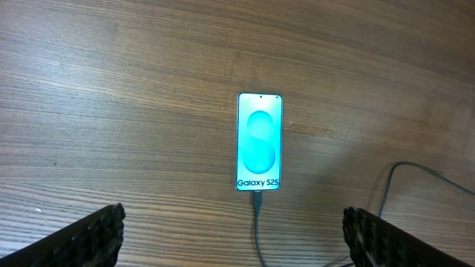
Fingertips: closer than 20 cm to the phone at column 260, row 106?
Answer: no
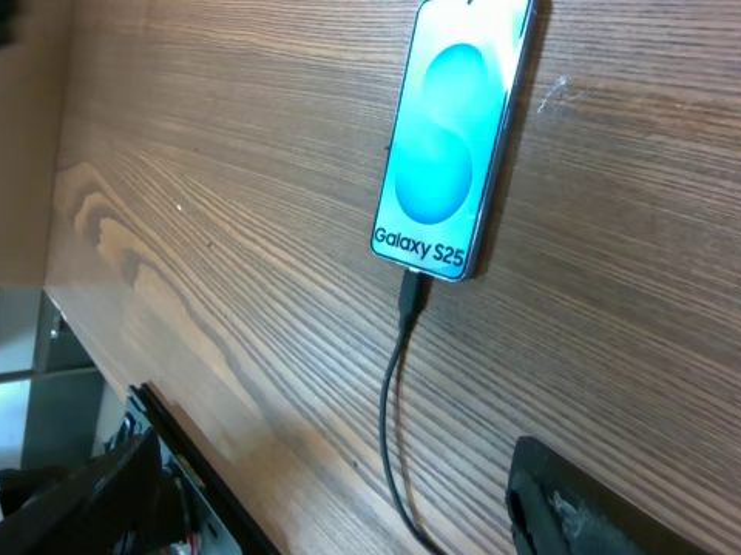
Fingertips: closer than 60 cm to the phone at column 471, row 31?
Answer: yes
